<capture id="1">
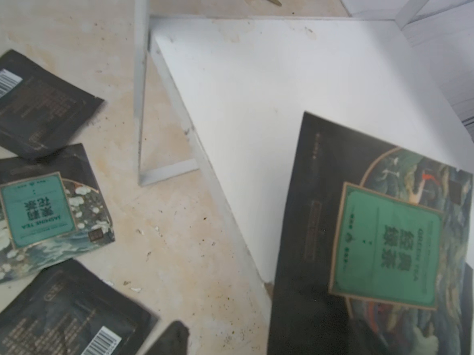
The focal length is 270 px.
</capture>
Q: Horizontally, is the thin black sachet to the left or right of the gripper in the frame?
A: Left.
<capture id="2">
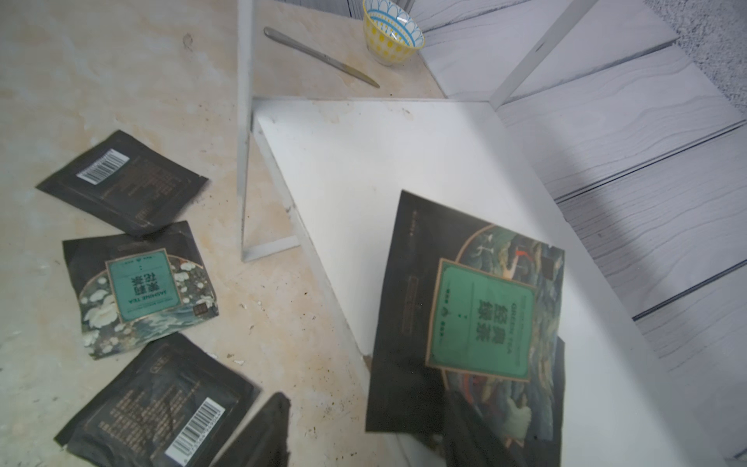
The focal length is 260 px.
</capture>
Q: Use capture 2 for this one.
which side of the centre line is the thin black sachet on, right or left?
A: Left.
